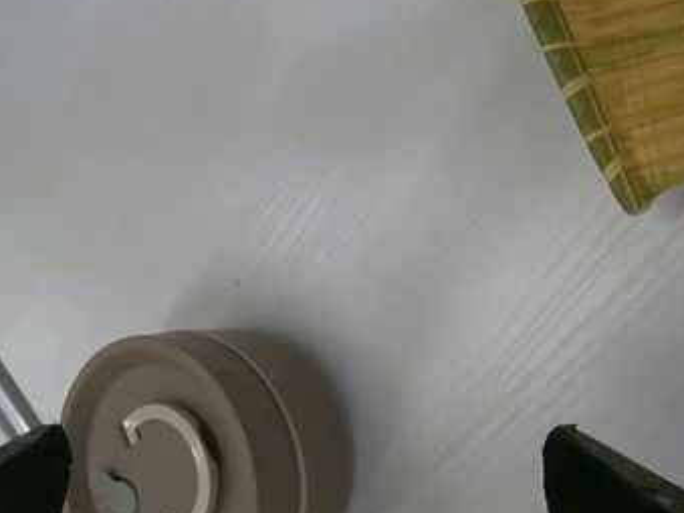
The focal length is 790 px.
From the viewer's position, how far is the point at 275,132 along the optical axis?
0.351 meters

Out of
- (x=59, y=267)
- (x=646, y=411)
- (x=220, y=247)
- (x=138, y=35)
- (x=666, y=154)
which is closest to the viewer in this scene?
(x=666, y=154)

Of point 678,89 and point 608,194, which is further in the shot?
point 608,194

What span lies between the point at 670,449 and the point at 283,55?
0.220 metres

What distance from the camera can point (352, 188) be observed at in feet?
1.082

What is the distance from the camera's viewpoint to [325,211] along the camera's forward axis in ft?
1.103

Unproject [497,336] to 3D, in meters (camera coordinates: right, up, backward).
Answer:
(0.058, -0.030, -0.296)

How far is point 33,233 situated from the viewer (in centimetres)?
43.9

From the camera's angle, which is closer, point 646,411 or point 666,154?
point 666,154

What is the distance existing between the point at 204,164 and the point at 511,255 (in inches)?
6.07

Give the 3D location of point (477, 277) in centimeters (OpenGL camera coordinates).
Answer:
(5.1, -0.8, -30.0)

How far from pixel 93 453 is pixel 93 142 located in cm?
16.7

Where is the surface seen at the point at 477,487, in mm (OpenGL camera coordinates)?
(52, -89, -298)

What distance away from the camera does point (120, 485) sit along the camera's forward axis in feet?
1.021

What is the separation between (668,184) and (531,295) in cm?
6.7

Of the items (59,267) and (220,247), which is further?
(59,267)

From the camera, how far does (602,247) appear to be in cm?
27.6

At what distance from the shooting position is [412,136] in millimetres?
316

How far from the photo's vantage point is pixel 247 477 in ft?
0.913

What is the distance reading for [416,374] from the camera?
313mm

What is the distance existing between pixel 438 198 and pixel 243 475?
0.128 metres

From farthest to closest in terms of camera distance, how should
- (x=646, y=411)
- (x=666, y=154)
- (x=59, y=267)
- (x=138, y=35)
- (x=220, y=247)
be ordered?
(x=59, y=267), (x=138, y=35), (x=220, y=247), (x=646, y=411), (x=666, y=154)

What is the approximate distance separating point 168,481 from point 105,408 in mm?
49
